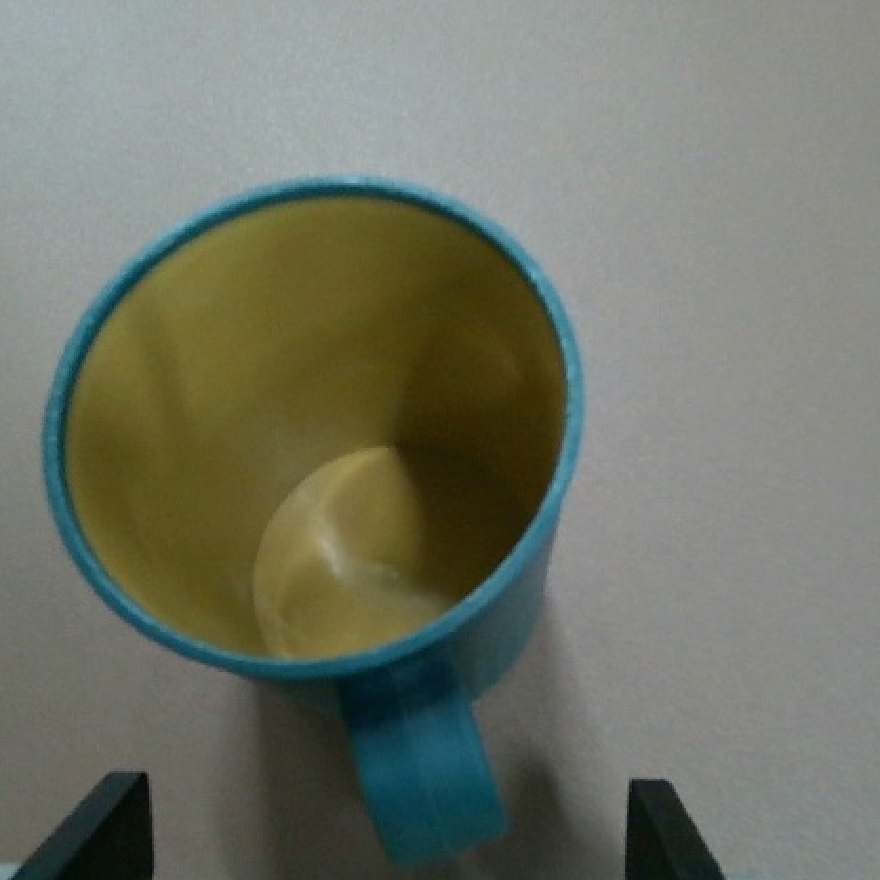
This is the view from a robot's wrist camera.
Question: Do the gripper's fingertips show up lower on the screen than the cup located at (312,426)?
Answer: Yes.

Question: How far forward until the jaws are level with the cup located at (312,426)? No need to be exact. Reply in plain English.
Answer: The approach depth from the fingertips to the cup located at (312,426) is about 4 cm.

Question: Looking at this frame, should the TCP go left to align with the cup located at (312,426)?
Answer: yes

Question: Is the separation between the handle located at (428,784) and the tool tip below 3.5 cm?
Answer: no

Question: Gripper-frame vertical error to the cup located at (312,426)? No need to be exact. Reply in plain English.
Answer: Viewed through the wrist-mounted camera, the cup located at (312,426) is displaced vertically from the gripper's boresight by 8 cm up.

